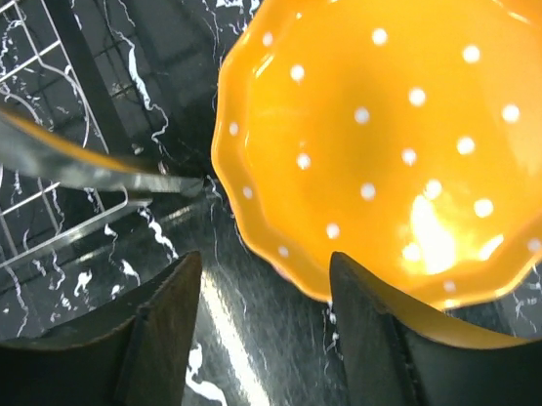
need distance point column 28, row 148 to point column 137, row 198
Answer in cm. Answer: I get 8.8 centimetres.
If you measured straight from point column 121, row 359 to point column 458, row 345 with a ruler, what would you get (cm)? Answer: Around 5.9 centimetres, point to point.
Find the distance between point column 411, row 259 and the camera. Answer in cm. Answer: Estimated at 21.2 centimetres.
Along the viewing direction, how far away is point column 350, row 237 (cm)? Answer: I'd say 22.2 centimetres.
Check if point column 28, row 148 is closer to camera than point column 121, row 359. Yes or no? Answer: no
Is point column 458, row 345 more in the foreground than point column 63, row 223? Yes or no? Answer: yes
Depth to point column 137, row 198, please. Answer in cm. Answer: Looks like 21.9 centimetres.
